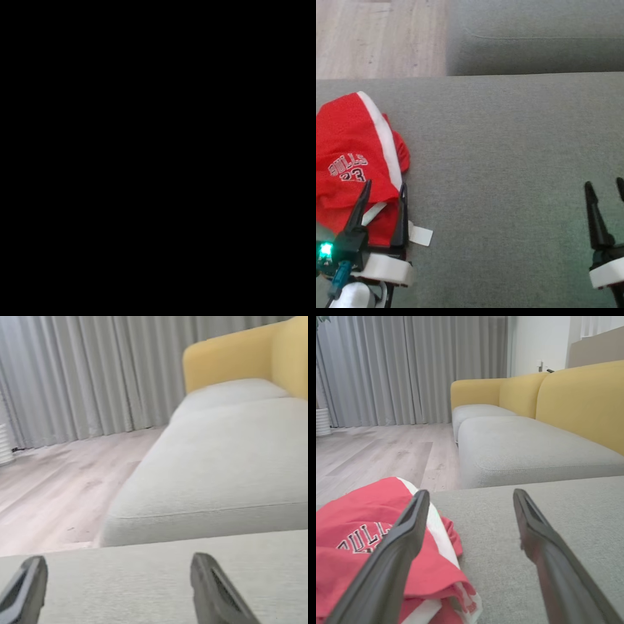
Need to know the nearer one: the surface at 89,323 or the surface at 163,461. Answer in a sentence. I'd say the surface at 163,461.
Work out how far the surface at 246,515 is from the camera's viewpoint. Give it in cm. Answer in a sentence. I'd estimate 61 cm.
At what distance from the camera does the surface at 220,417 appear? Give it in cm. Tell me briefly. About 126 cm from the camera.
Is the camera closer to the surface at 154,434 than to the surface at 164,459? No.
How far off is the surface at 134,386 from whoever took this picture? Give it in cm. Tell me briefly. Looks like 357 cm.
